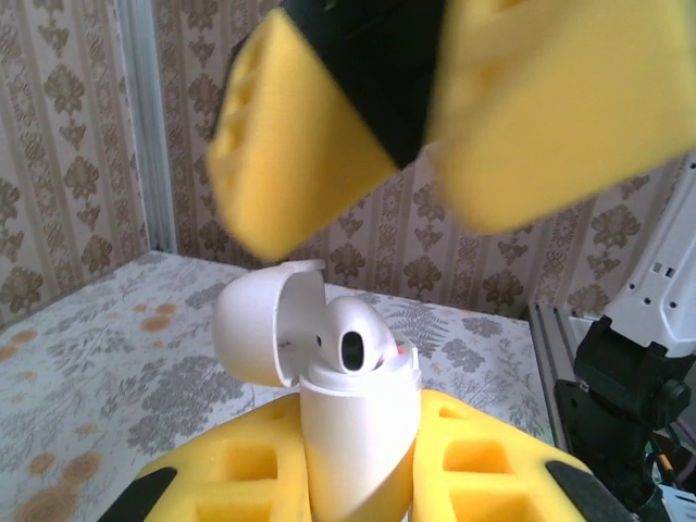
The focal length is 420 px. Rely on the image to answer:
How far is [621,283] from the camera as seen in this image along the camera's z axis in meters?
0.680

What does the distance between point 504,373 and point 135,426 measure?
17.40 inches

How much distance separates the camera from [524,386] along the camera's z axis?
53.4cm

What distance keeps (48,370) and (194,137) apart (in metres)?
0.465

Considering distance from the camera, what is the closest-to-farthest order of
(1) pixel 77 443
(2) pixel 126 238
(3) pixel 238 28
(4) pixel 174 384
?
(1) pixel 77 443 < (4) pixel 174 384 < (3) pixel 238 28 < (2) pixel 126 238

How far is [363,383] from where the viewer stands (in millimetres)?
64

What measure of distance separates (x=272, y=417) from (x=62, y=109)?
2.457 feet

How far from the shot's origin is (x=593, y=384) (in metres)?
0.398

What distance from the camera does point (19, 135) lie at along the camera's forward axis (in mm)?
581

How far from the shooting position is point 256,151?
0.325ft

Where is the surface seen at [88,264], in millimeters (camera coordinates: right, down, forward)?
(-458, 5, 731)

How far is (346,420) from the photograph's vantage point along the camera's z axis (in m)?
0.064

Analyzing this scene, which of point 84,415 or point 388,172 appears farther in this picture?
point 84,415

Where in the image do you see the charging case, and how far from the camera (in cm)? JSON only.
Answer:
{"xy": [359, 436], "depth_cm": 6.4}

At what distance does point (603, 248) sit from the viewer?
0.667 m

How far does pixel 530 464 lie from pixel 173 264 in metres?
0.801

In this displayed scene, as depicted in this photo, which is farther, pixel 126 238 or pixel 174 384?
pixel 126 238

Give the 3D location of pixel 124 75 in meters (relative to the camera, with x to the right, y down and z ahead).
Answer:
(-0.398, -0.326, 0.736)
